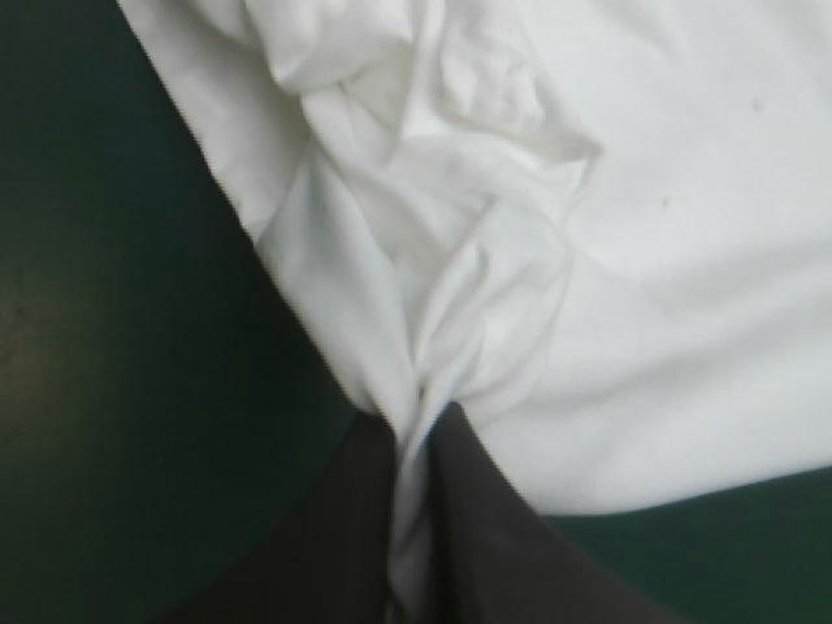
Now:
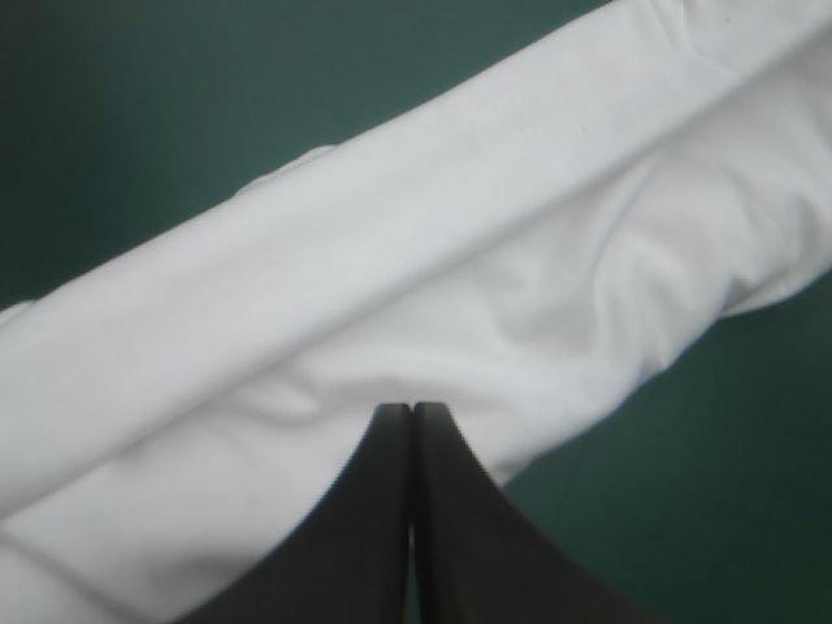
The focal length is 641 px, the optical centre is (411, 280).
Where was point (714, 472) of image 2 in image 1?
out of view
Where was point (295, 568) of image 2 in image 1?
on the gripper
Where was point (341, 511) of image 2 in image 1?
on the gripper
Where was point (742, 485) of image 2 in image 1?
out of view
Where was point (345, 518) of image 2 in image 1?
on the gripper
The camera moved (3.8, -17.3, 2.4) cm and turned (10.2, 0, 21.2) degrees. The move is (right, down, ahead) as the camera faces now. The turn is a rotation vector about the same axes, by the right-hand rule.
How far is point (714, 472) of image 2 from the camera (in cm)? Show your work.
In image 1: out of view, so can't triangulate
Depth by eye ≈ 25.2 cm
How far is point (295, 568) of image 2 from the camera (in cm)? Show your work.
In image 1: it moves with the camera, so can't triangulate
Depth by eye ≈ 6.8 cm
